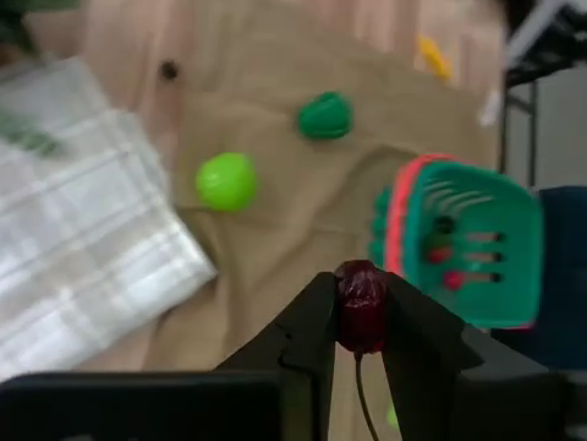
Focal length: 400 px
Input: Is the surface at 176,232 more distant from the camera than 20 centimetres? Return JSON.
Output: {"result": true}
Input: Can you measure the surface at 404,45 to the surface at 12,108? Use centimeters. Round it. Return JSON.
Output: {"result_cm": 41}
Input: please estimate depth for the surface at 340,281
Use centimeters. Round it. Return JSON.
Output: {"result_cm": 10}
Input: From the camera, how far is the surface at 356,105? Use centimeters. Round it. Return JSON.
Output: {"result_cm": 45}
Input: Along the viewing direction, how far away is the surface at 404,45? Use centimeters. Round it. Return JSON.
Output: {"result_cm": 49}
